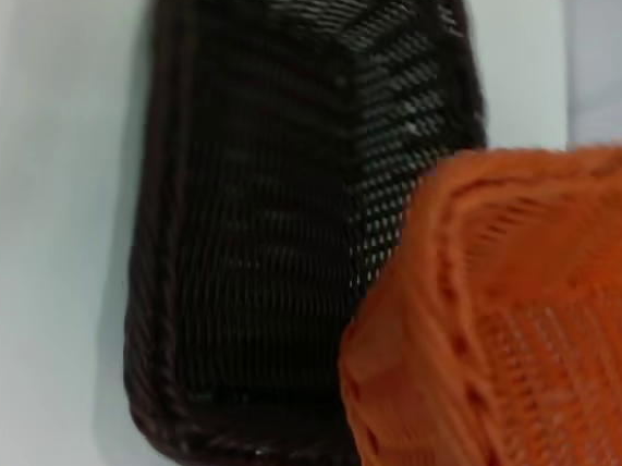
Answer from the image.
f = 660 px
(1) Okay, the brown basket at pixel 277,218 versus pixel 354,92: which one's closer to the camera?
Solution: brown basket at pixel 277,218
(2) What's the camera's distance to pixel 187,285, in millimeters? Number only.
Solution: 347
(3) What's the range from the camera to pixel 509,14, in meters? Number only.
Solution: 0.637
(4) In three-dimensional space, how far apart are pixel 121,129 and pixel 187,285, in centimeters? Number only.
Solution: 8.9
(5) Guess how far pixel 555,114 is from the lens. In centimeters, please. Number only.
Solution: 65.3
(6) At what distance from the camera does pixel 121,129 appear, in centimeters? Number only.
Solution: 34.5
